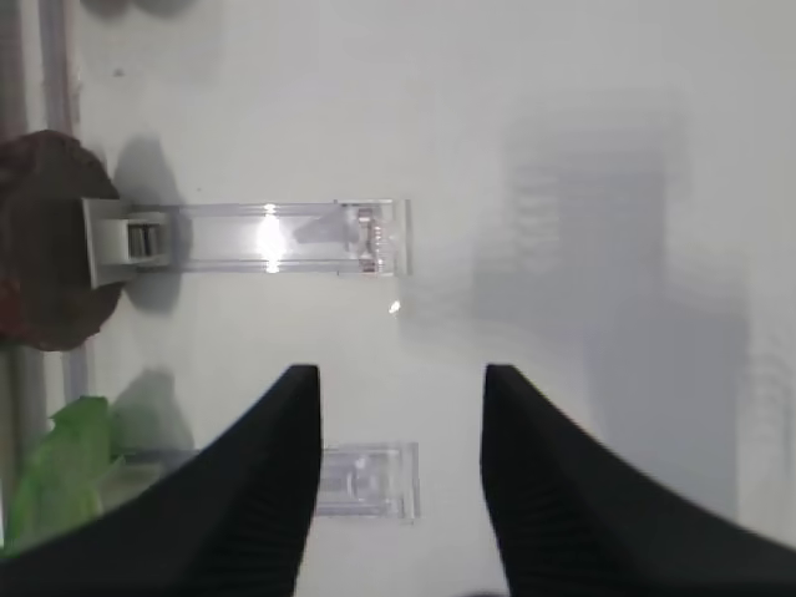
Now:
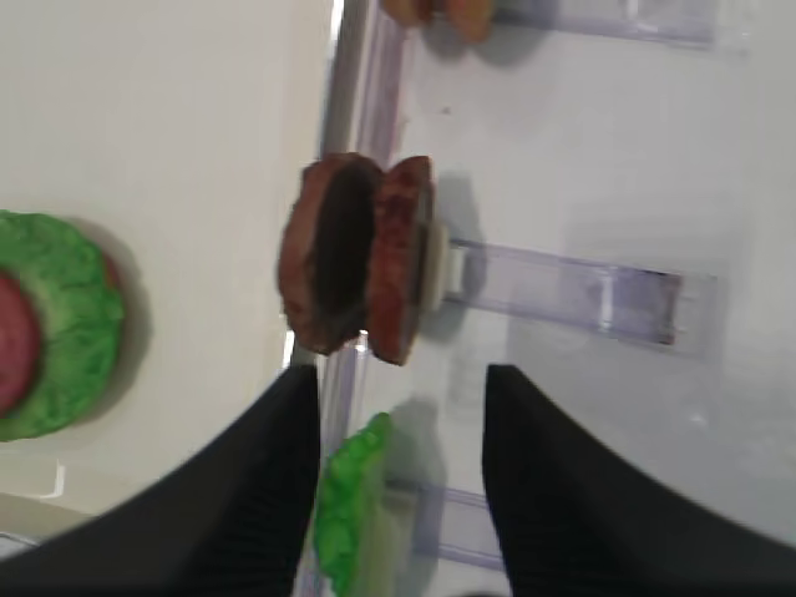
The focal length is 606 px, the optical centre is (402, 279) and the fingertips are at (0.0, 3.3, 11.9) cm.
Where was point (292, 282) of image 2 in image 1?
out of view
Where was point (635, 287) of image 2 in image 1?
[337, 221]
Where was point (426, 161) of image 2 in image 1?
[54, 135]
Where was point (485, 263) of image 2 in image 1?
[188, 224]
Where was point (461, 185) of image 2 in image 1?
[153, 148]
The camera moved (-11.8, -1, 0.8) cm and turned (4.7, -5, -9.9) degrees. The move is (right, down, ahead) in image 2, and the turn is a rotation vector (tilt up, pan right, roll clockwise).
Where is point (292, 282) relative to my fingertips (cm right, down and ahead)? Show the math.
In image 1: out of view, so can't triangulate
Depth by eye ~ 22.9 cm
Right of the camera = (x - centre x) * depth / focal length = (292 - 402) * 22.9 / 606 = -4.2 cm
Down from the camera = (y - centre y) * depth / focal length = (282 - 279) * 22.9 / 606 = 0.1 cm
Offset = (right, down, depth) - fingertips = (-4.2, 0.1, 22.9) - (0.0, 3.3, 11.9) = (-4.2, -3.2, 11.0) cm
Between the fingers? no
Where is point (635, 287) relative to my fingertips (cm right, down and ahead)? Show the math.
In image 1: (337, 221)
Lens distortion: small
Corrected for the turn = (337, 221) rotated by (-4.7, 5, 9.9) degrees = (397, 265)
Parallax in x = 397 - 635 = -238 px
Pixels from centre = 397 - 402 = -5 px
Depth = (focal length * move right - pixels from centre * move ahead) / parallax = (606 * (-11.8) - (-5) * 0.8) / (-238) = (-7150.8 - (-4)) / (-238) = -7146.8 / (-238) = 30.0 cm
Right of the camera = (x - centre x) * depth / focal length = (635 - 402) * 30.0 / 606 = 11.5 cm
Down from the camera = (y - centre y) * depth / focal length = (287 - 279) * 30.0 / 606 = 0.4 cm
Offset = (right, down, depth) - fingertips = (11.5, 0.4, 30.0) - (0.0, 3.3, 11.9) = (11.5, -2.9, 18.1) cm
Between the fingers? no
